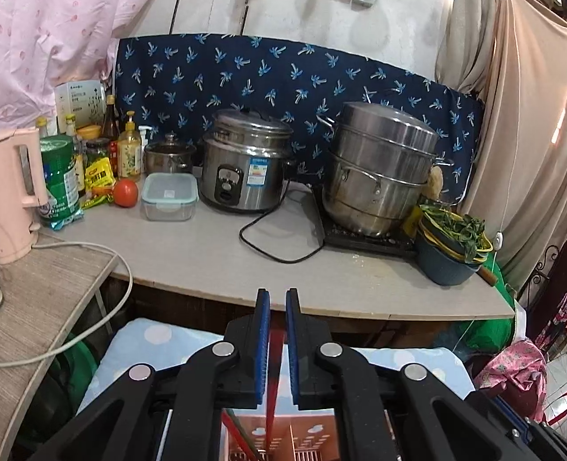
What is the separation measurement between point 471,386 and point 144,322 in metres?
0.65

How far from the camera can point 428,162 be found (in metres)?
0.60

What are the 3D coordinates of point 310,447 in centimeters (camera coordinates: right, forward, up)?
(3.6, 26.4, -27.6)

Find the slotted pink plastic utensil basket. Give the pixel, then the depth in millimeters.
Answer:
(276,456), 234 millimeters

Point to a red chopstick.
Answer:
(272, 385)

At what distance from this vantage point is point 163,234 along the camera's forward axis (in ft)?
1.93

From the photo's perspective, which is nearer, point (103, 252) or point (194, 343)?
point (194, 343)

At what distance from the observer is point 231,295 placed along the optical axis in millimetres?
481

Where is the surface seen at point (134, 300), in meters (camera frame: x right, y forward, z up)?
(-0.352, 0.564, -0.167)

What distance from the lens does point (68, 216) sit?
20.05 inches

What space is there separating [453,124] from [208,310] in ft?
3.30

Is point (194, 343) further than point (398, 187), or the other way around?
point (398, 187)

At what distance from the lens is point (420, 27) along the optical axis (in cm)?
78.0

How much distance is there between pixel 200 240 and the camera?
1.986 feet

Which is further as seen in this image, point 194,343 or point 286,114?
point 286,114

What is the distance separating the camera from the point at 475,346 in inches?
29.19

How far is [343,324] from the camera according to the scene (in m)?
0.66

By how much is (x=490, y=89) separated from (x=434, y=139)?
1.745 ft

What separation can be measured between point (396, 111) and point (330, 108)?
344 millimetres
